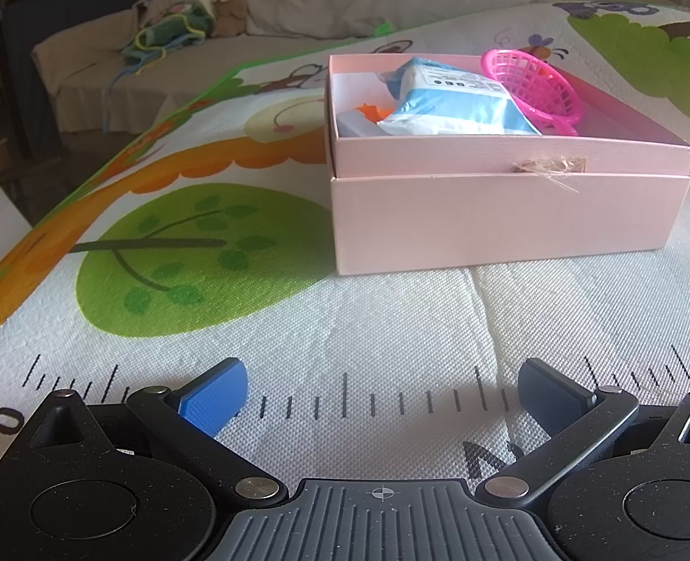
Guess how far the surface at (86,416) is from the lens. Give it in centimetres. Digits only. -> 7.6
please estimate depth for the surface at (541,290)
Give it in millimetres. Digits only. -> 188
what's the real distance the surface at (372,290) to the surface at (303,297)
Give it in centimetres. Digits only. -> 3.2
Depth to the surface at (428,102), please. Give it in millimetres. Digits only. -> 196
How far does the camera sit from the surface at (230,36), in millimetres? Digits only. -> 1383
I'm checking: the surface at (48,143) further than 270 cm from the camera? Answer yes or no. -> No.
